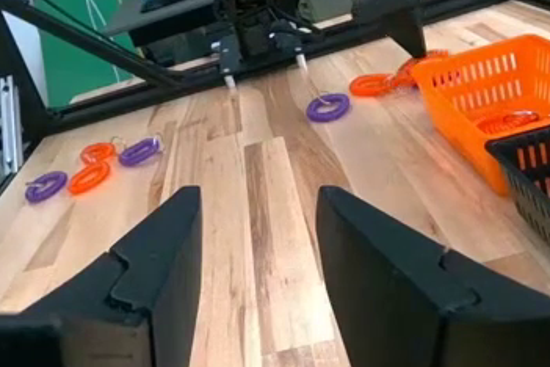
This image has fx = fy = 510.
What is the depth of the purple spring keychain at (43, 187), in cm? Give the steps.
True size ≈ 5.1 cm
Opposite edges: (25, 196), (66, 176)
Size in the image = √((66 - 25)² + (196 - 176)²) = 46 px
Depth = focal length × true size / size in the image = 510 × 5.1 / 46 = 56.5 cm
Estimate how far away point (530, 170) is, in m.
0.317
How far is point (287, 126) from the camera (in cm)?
55.8
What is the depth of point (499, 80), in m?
0.450
